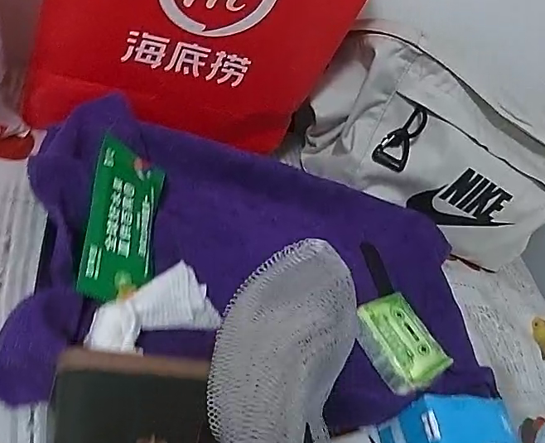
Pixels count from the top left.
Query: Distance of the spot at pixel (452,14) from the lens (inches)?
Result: 21.0 in.
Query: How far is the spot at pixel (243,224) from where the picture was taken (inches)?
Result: 15.9 in.
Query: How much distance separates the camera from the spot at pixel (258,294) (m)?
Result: 0.109 m.
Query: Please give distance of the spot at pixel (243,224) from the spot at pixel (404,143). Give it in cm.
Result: 16.8 cm.
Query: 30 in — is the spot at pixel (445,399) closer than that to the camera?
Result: Yes.
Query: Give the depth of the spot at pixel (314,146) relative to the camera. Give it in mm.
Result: 497 mm.
